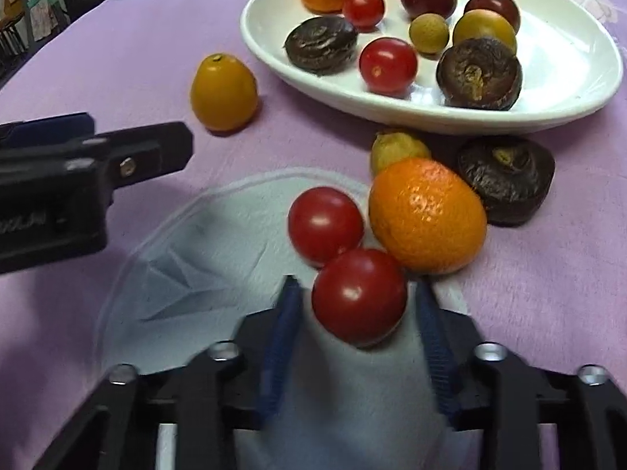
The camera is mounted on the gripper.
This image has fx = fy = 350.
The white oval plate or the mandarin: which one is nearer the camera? The mandarin.
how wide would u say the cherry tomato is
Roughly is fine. 31 millimetres.
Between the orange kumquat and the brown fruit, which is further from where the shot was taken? The orange kumquat.
